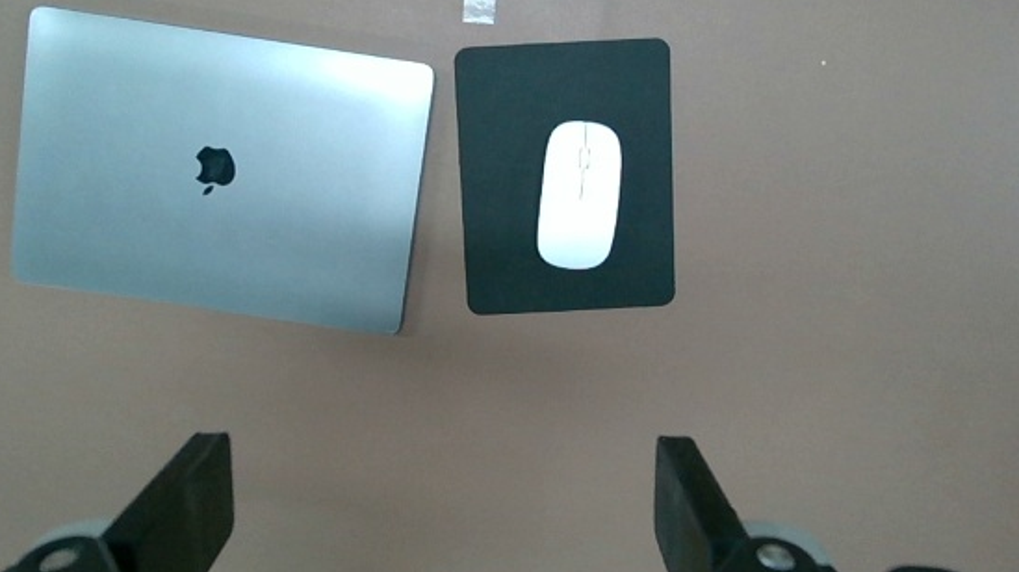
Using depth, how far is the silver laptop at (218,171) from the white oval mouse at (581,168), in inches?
10.9
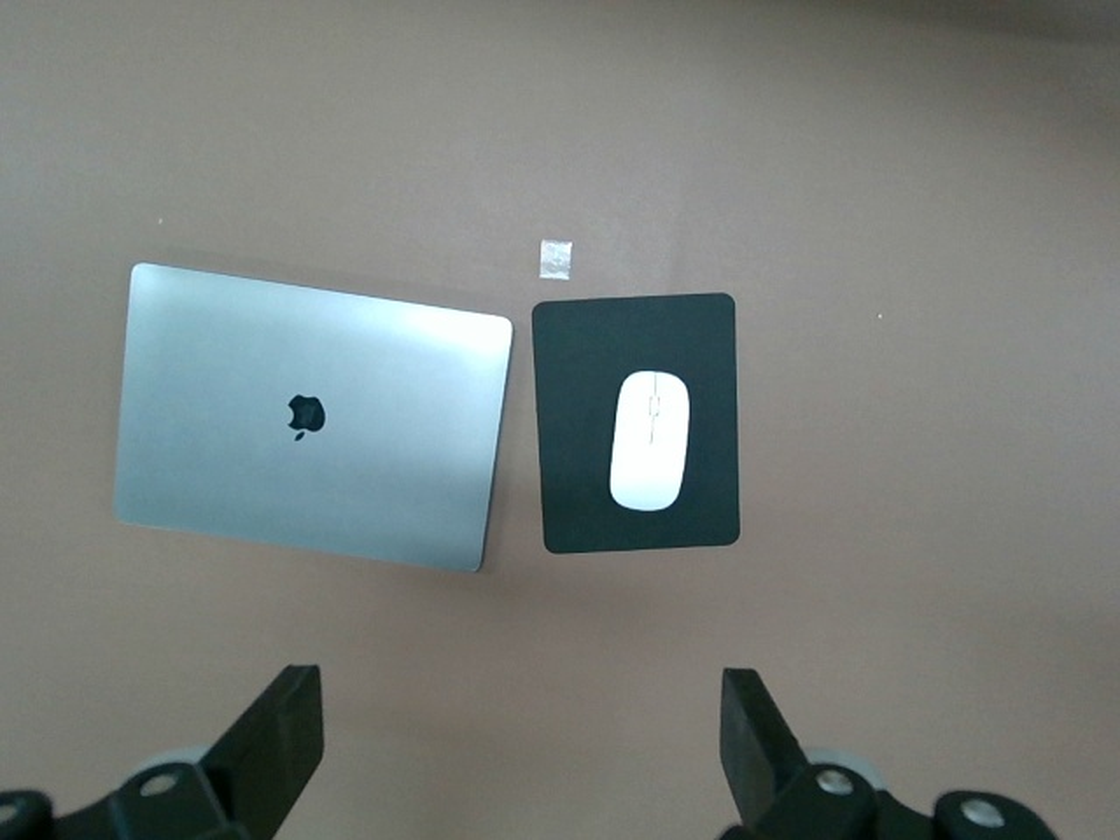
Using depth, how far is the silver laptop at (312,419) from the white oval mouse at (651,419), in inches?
10.8
